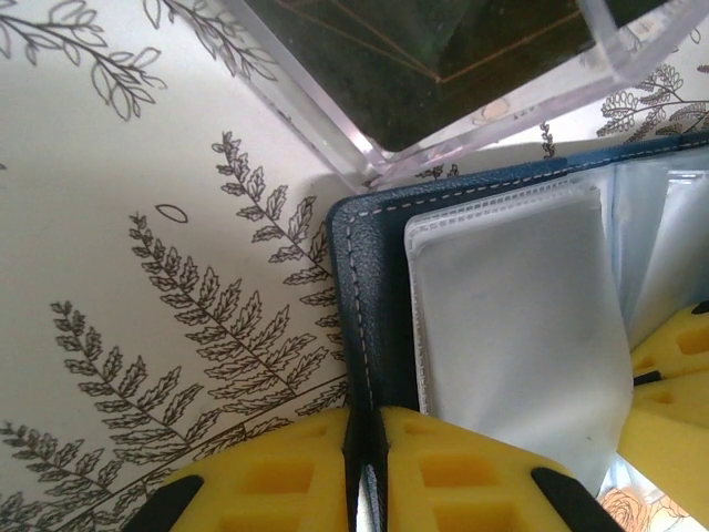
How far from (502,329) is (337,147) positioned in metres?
0.050

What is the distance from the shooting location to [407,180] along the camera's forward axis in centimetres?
8.9

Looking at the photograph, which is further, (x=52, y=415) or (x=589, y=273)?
(x=589, y=273)

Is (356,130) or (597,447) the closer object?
(356,130)

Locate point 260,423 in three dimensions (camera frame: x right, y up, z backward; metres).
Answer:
(-0.019, -0.031, -0.085)

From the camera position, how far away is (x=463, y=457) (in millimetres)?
69

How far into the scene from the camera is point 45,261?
66mm

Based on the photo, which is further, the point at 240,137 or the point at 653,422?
the point at 653,422

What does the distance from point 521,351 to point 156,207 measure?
7.7 cm

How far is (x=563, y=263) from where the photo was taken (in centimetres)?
9.4

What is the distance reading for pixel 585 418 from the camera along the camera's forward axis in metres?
0.103

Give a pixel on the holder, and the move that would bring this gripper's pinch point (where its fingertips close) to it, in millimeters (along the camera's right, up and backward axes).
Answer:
[366,255], offset (0, 36, 11)

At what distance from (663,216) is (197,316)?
0.114 metres

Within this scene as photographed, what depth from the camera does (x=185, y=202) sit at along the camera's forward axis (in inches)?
2.86

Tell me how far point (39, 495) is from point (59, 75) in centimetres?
6.8

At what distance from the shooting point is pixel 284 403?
87mm

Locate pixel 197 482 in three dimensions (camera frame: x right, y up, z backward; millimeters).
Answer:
(-23, -31, -61)

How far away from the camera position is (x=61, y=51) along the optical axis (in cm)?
6.2
